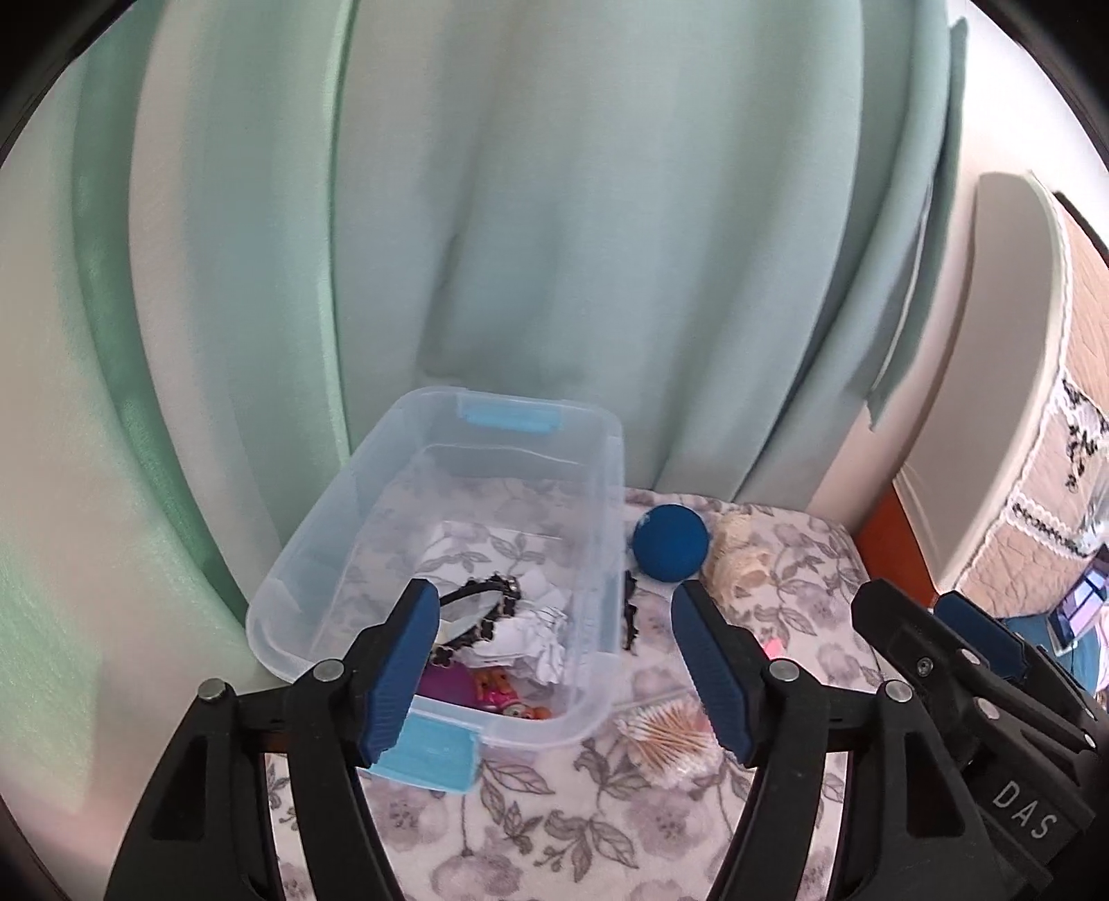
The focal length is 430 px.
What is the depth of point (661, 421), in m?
0.445
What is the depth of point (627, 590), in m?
0.398
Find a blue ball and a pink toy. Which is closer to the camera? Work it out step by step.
Blue ball: at (671, 552), depth ≈ 38.1 cm
Pink toy: at (496, 690), depth ≈ 29.1 cm
Depths: 29.1 < 38.1
Closer: pink toy
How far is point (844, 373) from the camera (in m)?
0.351
